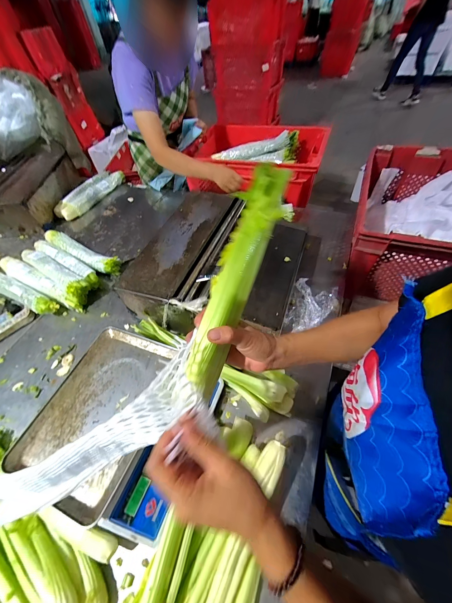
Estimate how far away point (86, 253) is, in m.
0.912
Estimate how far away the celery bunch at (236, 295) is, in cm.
35.1
